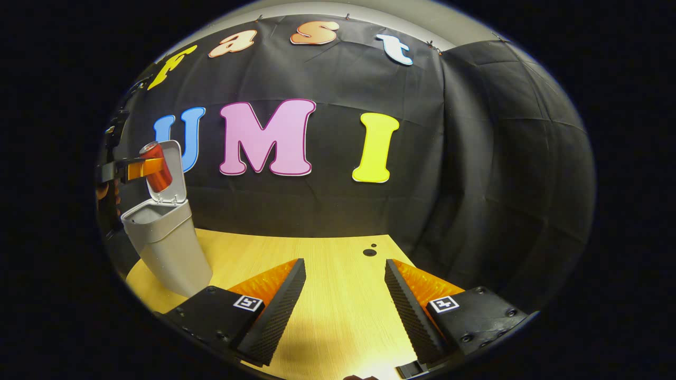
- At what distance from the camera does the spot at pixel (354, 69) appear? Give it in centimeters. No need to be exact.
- 46 centimeters
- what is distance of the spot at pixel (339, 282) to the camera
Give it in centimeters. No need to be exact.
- 41 centimeters
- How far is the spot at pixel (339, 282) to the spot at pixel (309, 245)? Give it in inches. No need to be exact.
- 9 inches
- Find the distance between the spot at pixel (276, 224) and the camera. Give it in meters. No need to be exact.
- 0.60 meters
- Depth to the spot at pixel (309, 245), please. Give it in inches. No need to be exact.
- 23 inches
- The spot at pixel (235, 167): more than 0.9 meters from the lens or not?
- No
